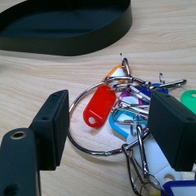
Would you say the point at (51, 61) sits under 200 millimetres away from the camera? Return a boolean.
False
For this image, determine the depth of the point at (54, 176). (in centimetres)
14.4 centimetres.
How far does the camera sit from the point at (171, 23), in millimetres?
250 millimetres.
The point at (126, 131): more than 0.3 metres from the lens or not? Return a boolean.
False
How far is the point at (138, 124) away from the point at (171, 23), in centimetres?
18.2 centimetres.
